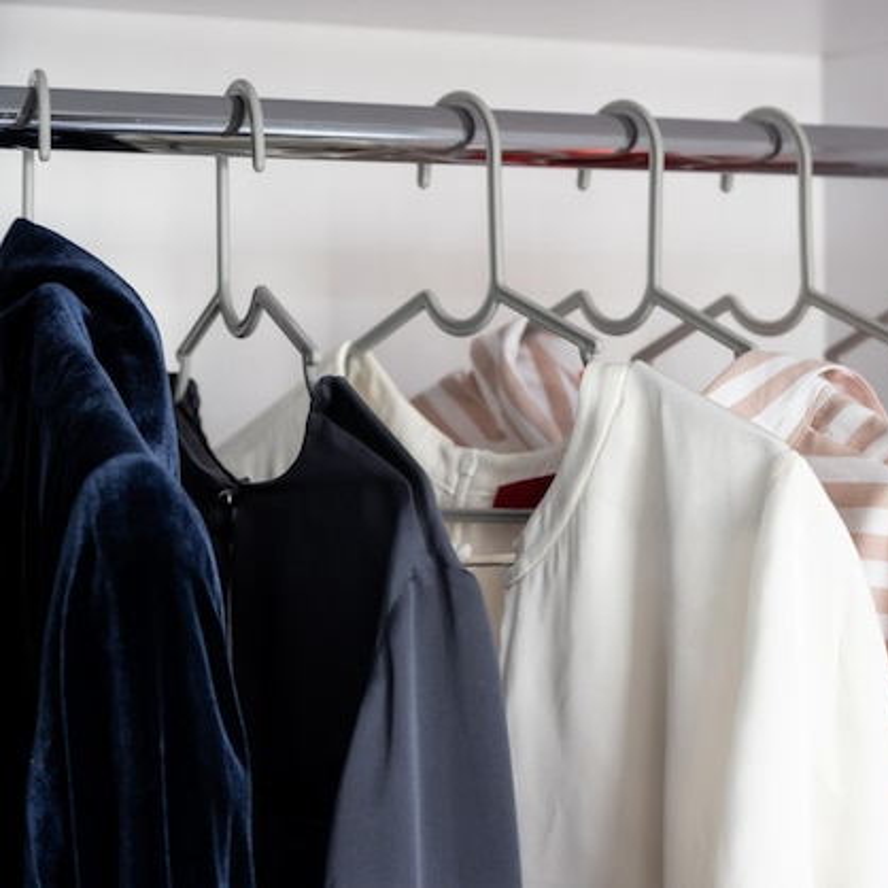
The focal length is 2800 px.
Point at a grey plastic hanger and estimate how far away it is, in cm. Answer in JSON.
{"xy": [260, 294], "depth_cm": 106.5}
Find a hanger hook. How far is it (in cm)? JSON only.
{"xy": [224, 198], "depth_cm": 108.0}
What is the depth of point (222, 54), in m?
1.339
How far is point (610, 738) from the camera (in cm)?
99.8
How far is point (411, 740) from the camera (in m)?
0.907
